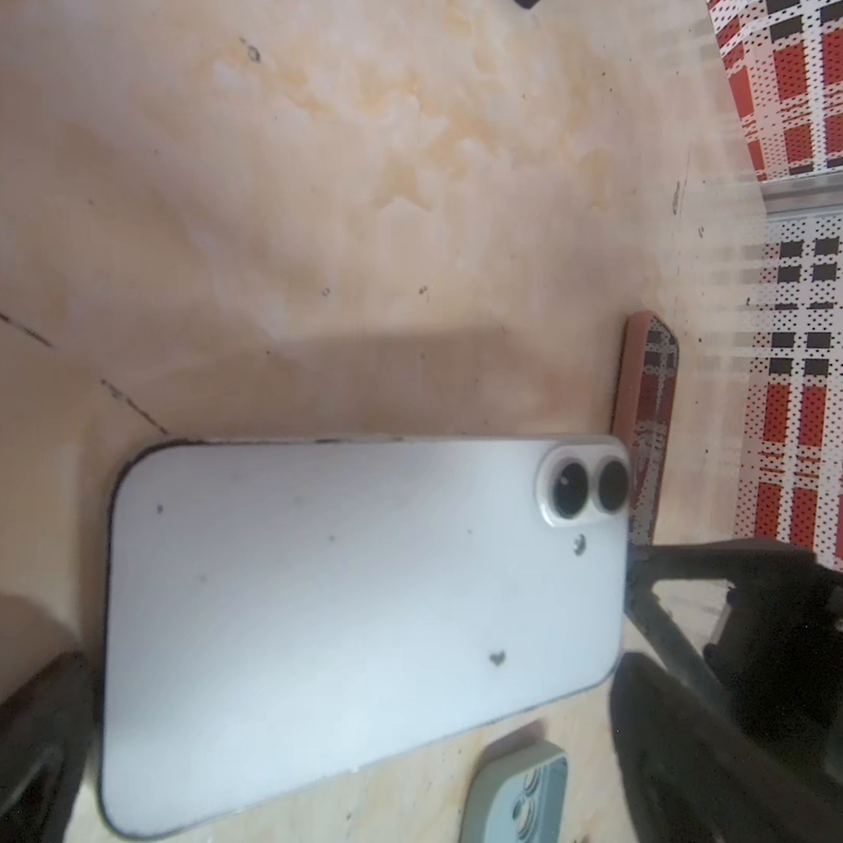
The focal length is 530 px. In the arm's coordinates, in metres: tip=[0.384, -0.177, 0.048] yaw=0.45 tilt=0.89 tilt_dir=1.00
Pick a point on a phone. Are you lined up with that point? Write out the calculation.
Phone: at (359, 597)
Spot straight below the gripper: (273, 647)
Offset right in the image ≈ 0.020 m
Offset up in the image ≈ 0.006 m
Image right, in the arm's axes = (cos(yaw), sin(yaw)) = (cos(0.45), sin(0.45)) = (0.900, 0.435)
Image up, in the arm's axes = (-sin(yaw), cos(yaw)) = (-0.435, 0.900)
Move = offset right * image right + offset up * image up = 0.020 * (0.900, 0.435) + 0.006 * (-0.435, 0.900) = (0.015, 0.014) m
Target = tip + move = (0.384, -0.177) + (0.015, 0.014) = (0.399, -0.163) m
Length of the move = sqrt(0.015^2 + 0.014^2) = 0.021 m
Lined up (within 0.02 m)? 0.021 >= 0.02, so no
